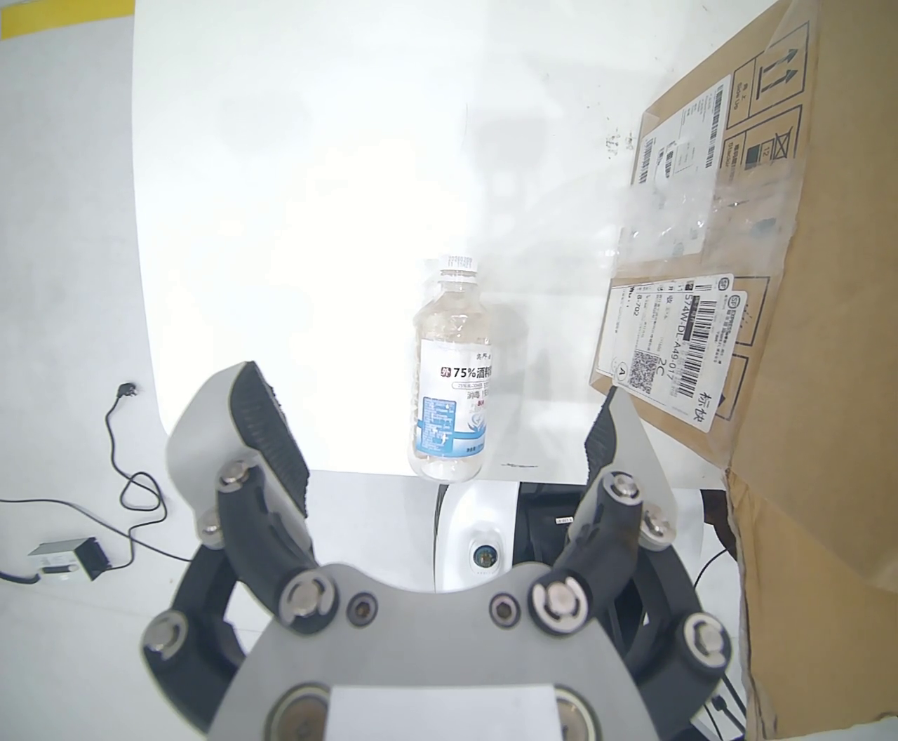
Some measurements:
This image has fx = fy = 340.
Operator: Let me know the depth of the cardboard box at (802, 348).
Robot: 12.0 cm.
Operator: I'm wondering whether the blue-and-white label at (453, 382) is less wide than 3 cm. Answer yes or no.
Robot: No.
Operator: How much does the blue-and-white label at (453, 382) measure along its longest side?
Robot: 8.7 cm.
